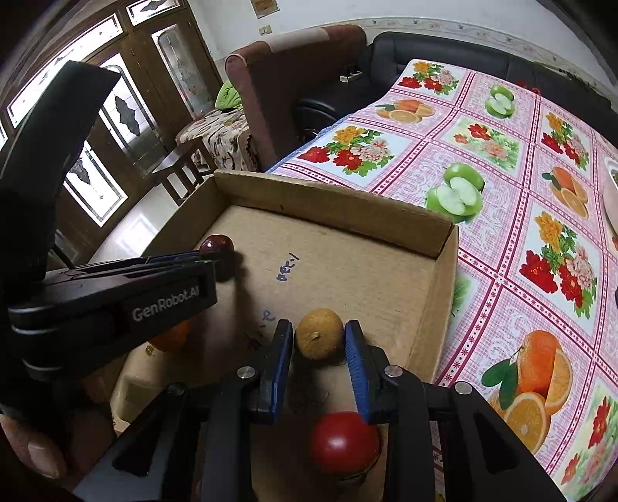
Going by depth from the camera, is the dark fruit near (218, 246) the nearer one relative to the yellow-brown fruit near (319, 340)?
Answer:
Nope.
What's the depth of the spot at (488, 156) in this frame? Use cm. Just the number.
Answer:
19.1
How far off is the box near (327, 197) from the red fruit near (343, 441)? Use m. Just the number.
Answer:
0.142
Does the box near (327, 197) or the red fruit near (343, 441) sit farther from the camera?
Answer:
box
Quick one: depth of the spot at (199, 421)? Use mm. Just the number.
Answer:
61
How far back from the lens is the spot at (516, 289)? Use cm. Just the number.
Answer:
12.2
